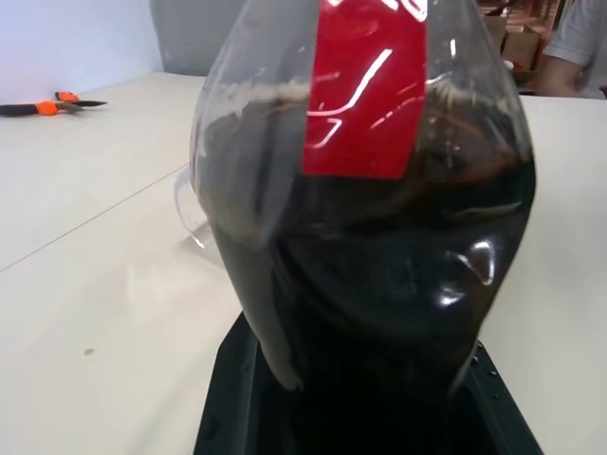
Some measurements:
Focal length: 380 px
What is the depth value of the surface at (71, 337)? 20.8 centimeters
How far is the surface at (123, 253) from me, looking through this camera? 27.5 centimeters
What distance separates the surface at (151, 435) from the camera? 16.2 centimeters
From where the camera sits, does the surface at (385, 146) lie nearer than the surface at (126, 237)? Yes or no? yes
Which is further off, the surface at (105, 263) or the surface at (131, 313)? the surface at (105, 263)
